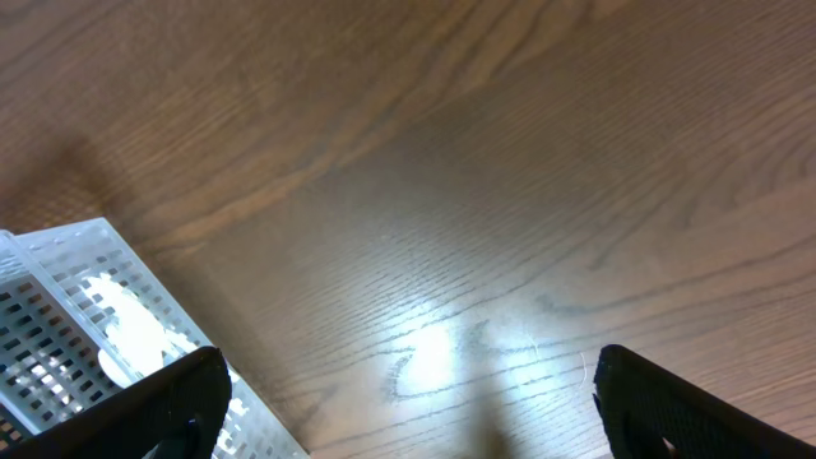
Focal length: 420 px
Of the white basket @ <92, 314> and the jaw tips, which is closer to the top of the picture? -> the white basket @ <92, 314>
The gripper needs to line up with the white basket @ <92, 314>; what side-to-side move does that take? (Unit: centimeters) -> 23.8 cm left
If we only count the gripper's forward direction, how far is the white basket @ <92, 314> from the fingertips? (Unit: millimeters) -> approximately 182 mm
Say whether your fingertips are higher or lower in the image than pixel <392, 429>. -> higher
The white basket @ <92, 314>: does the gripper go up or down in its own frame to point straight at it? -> down
